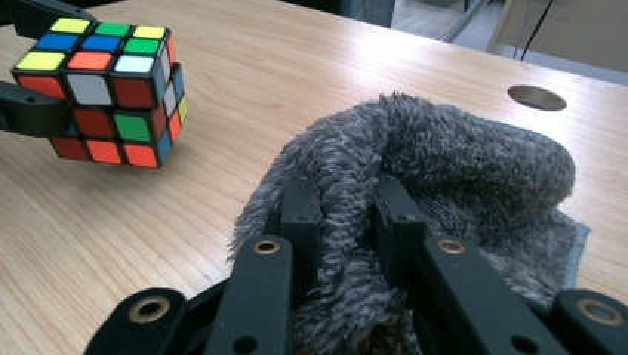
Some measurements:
pixel <160, 24> depth value: 409 millimetres
the cube @ <104, 89> depth value: 144 millimetres
the cloth @ <458, 161> depth value: 118 millimetres
pixel <529, 163> depth value: 121 millimetres
pixel <24, 28> depth value: 173 millimetres
pixel <94, 255> depth value: 161 millimetres
pixel <446, 241> distance from lens: 72 millimetres
